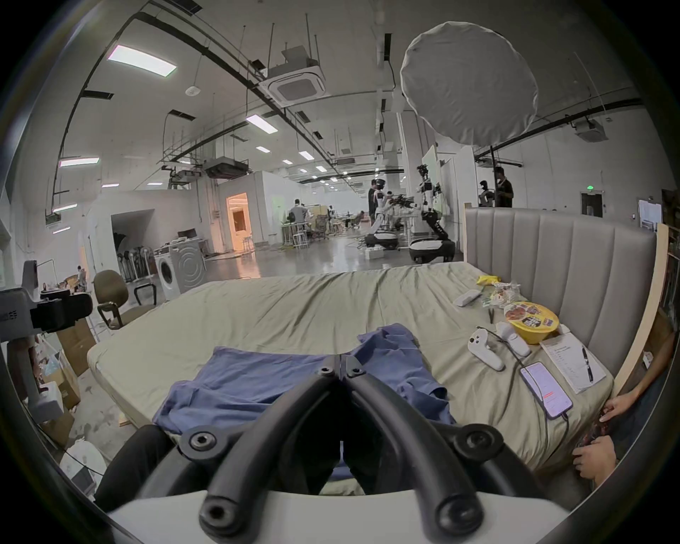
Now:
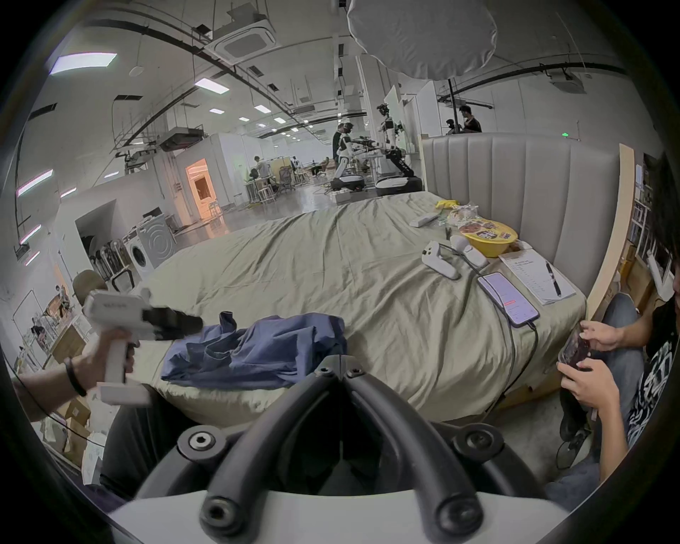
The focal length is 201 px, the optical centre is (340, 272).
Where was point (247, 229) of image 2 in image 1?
[282, 279]
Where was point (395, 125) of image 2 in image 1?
[433, 187]
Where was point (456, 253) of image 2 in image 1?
[500, 340]
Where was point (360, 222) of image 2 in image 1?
[403, 294]
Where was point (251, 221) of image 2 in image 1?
[282, 264]
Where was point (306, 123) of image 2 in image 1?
[345, 175]
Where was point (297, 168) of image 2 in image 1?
[332, 217]
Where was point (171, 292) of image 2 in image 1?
[196, 330]
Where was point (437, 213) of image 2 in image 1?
[480, 290]
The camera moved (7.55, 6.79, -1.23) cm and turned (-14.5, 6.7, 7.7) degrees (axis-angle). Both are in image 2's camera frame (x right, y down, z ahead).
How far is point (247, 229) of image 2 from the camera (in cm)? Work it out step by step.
Same point in image 1: (282, 279)
Lens distortion: too large to triangulate
Depth: about 119.0 cm
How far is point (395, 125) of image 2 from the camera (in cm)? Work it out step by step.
Same point in image 1: (433, 187)
Lens distortion: too large to triangulate
Depth: about 225.6 cm
